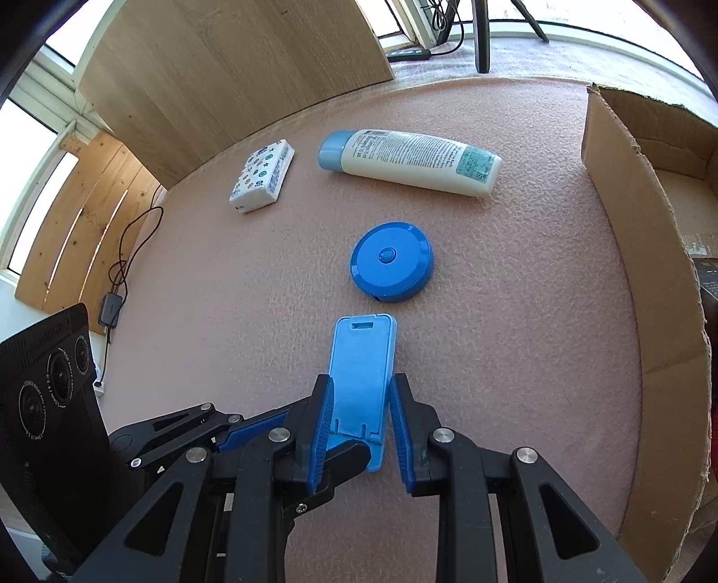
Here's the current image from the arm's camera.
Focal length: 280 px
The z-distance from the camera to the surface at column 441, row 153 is 6.0 in.
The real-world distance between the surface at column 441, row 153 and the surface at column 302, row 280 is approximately 5.2 in.
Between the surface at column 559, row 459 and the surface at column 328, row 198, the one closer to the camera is the surface at column 559, row 459.
